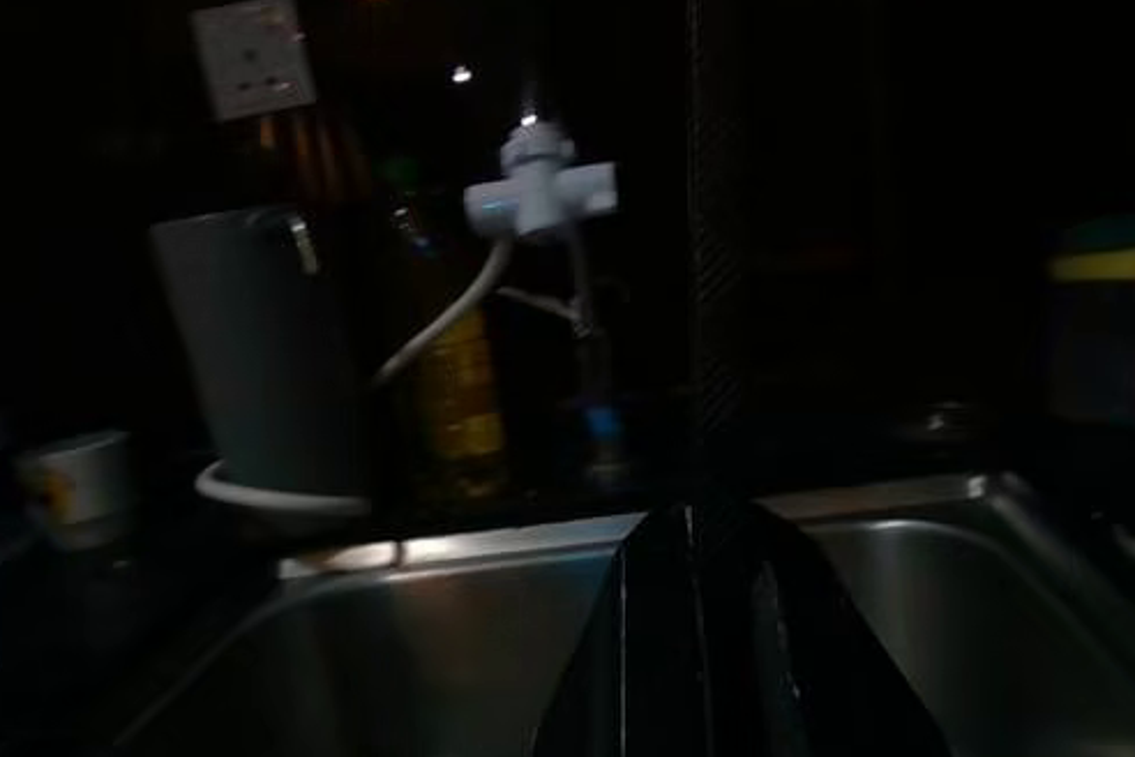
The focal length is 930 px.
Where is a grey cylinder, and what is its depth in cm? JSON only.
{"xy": [252, 298], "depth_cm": 63.5}
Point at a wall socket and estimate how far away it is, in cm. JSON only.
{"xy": [252, 45], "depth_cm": 69.9}
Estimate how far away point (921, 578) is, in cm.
59.7
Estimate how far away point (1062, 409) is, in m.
0.67
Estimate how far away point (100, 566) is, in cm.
68.0
